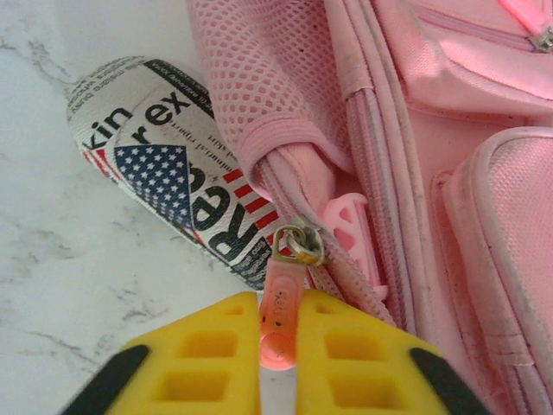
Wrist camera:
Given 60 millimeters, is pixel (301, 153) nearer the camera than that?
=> Nope
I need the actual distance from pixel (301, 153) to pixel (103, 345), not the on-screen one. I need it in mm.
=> Close to 124 millimeters.
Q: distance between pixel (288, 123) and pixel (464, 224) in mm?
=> I get 65 millimeters.
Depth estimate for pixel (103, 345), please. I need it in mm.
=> About 148 millimeters from the camera.
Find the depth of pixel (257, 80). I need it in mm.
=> About 101 millimeters from the camera.
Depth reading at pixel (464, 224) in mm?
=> That's 108 millimeters.
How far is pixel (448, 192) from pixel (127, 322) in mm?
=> ~144 millimeters
